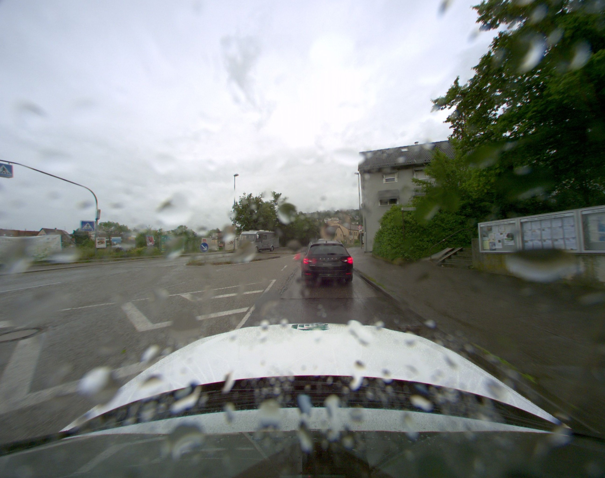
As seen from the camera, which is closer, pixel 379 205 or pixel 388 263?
pixel 388 263

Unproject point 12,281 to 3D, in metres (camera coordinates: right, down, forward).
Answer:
(-10.97, 1.62, 8.43)

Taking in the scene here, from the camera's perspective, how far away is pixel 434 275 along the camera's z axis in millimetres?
7821

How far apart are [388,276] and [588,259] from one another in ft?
15.5

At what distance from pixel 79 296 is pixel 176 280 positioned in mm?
2693

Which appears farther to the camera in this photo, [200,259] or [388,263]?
[200,259]

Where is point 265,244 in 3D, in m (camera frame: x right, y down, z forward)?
(-5.12, 0.88, 28.08)

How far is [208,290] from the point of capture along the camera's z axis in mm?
6829

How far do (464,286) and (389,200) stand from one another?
49.4 ft

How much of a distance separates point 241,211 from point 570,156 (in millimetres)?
30586

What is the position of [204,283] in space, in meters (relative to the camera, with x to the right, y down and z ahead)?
(-3.53, 1.57, 7.82)

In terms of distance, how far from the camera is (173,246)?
79.5ft

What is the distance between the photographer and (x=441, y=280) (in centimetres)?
702

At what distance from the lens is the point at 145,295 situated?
6.26 meters

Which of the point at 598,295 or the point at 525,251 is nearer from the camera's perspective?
the point at 598,295

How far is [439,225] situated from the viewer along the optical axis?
12.0 meters

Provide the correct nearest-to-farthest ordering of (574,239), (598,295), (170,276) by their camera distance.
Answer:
(598,295) < (574,239) < (170,276)

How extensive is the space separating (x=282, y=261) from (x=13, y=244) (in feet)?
58.1

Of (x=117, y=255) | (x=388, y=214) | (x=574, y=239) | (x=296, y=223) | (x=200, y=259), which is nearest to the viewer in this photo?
(x=574, y=239)

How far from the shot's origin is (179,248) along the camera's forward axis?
25126 millimetres

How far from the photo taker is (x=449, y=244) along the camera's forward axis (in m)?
11.7

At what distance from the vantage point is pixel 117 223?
1907 cm

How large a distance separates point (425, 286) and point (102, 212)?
23.6 m
